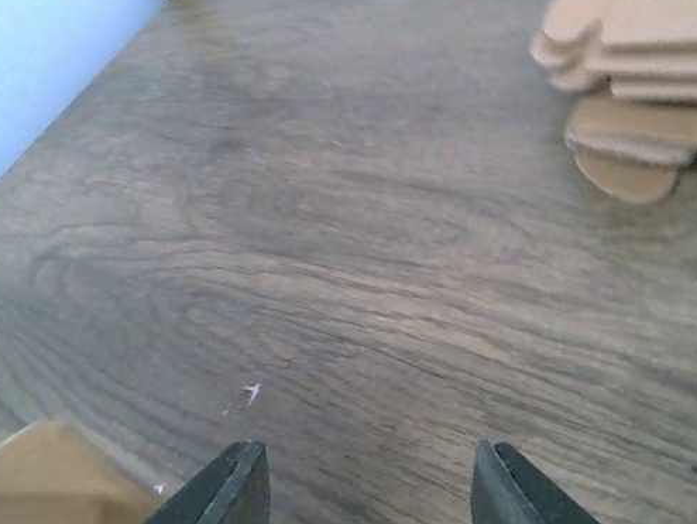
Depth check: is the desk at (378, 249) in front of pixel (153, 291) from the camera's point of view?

Yes

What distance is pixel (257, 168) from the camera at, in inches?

Looks like 15.6in.

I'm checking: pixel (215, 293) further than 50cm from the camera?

No

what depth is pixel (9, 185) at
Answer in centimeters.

It's about 59.5cm away.

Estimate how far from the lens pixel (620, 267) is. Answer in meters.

Looks like 0.228m.

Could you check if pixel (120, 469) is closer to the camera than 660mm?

Yes

